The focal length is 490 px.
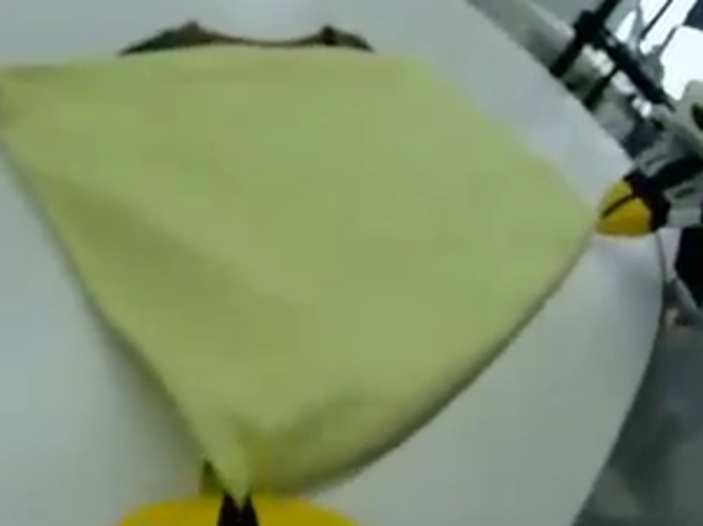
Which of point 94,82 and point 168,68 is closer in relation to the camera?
point 94,82

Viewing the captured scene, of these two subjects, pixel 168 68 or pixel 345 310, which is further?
pixel 168 68

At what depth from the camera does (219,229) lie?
0.17m

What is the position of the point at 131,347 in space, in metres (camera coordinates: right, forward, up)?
(-0.063, 0.131, -0.024)

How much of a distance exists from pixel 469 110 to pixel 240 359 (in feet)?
1.04

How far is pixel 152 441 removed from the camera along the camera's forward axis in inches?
4.64

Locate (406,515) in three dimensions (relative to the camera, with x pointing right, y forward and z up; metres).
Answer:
(0.021, 0.145, -0.080)

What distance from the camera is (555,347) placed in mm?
252

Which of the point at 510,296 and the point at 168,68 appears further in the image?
the point at 510,296

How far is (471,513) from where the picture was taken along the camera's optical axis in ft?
0.52

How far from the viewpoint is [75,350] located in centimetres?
12.1

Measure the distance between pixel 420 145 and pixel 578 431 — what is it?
18.4cm

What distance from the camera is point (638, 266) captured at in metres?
0.43

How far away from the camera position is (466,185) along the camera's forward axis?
0.29 m

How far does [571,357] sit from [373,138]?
164 millimetres

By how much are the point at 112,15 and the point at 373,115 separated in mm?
166

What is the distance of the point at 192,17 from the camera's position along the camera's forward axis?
278 mm

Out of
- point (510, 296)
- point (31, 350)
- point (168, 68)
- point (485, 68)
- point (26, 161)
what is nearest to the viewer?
point (31, 350)

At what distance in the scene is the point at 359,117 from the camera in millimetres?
275

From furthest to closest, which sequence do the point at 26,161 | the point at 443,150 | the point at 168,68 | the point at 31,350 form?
1. the point at 443,150
2. the point at 168,68
3. the point at 26,161
4. the point at 31,350

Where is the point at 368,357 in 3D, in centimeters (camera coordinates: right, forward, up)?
(0.6, 16.2, -3.1)

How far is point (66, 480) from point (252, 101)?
0.19 metres

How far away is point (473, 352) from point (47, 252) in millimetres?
161
